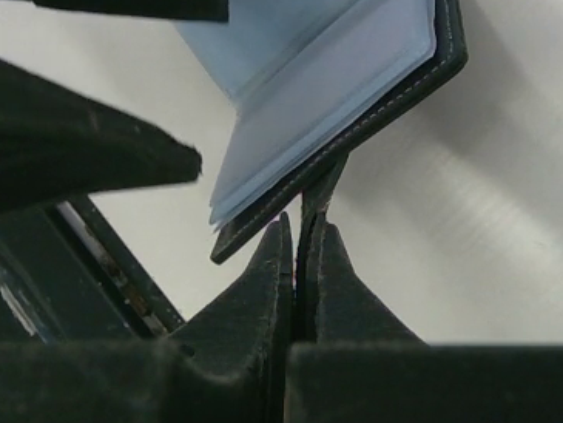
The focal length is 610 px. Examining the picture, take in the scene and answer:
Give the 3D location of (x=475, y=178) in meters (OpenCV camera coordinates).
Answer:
(0.068, -0.012, 0.207)

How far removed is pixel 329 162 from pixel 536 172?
8.0 cm

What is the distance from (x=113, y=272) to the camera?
32.9cm

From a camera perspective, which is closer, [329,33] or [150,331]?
[329,33]

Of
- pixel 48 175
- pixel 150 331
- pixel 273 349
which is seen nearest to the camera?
pixel 273 349

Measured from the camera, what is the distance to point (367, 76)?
0.16 metres

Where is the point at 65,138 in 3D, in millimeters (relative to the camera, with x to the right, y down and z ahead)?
(-47, -16, 137)

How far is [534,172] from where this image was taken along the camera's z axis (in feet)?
0.64

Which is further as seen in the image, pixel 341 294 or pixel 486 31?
pixel 486 31

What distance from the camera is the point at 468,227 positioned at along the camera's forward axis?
0.700 feet

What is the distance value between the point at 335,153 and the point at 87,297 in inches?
8.87

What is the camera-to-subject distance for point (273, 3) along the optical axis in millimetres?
222

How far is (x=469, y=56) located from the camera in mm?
197

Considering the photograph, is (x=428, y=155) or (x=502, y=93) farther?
(x=428, y=155)

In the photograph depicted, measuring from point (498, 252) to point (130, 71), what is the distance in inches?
7.19

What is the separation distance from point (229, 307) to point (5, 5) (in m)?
0.29

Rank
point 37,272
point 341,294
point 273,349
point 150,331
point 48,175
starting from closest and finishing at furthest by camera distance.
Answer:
point 273,349 < point 341,294 < point 48,175 < point 150,331 < point 37,272

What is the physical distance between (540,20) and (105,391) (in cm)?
18.7

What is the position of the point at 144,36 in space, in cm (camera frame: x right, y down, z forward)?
(-6.2, -7.9, 27.4)

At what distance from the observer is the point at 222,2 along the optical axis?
7.22 inches

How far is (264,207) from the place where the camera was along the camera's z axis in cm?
17.5

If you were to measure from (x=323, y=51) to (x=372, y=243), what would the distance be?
78 mm

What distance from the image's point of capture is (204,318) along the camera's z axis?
91 millimetres
